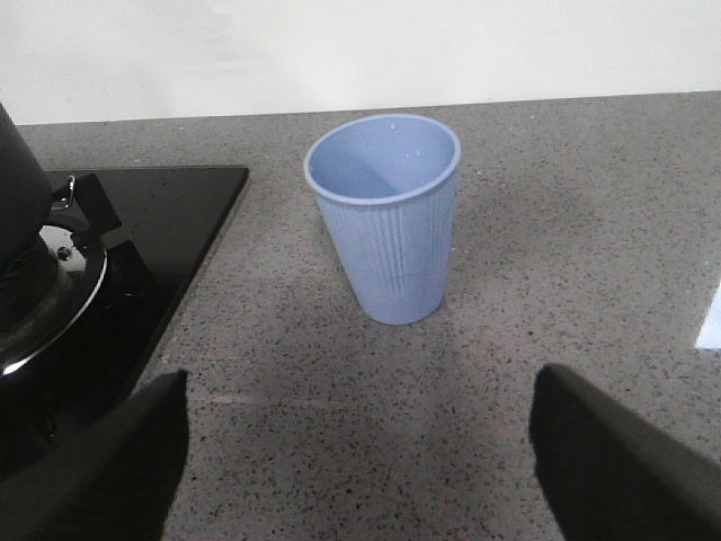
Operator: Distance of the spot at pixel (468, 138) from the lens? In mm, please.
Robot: 478mm
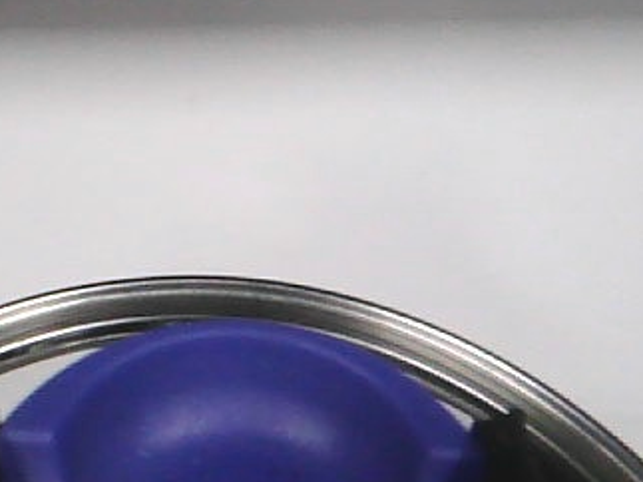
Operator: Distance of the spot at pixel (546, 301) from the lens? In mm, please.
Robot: 475mm
